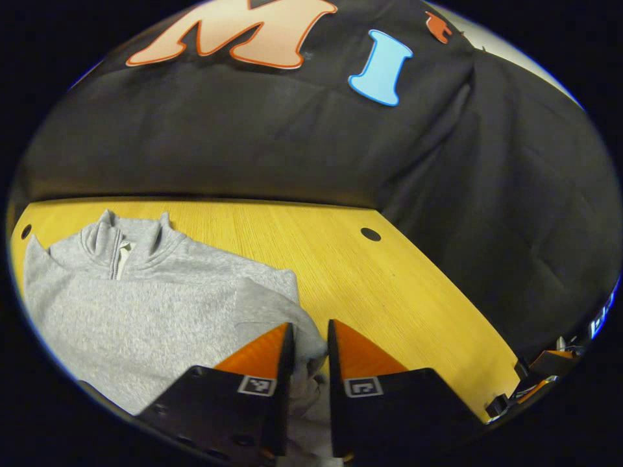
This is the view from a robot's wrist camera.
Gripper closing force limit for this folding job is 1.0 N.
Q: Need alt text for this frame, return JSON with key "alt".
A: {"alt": "Fisheye view of a two-fingered gripper over a grey pullover on a light wooden table with a black cloth backdrop"}
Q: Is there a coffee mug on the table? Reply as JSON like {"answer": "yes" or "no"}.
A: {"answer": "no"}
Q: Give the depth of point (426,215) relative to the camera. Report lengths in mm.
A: 604 mm
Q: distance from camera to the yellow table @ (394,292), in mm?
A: 316 mm
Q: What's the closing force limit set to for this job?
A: 1.0 N
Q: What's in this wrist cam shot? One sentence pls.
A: A gripper with orange and black fingers is at a grey high-collared top lying on a yellow wood-look table, with black fabric behind it carrying colourful letters.
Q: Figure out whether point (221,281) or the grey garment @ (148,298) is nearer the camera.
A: The grey garment @ (148,298)
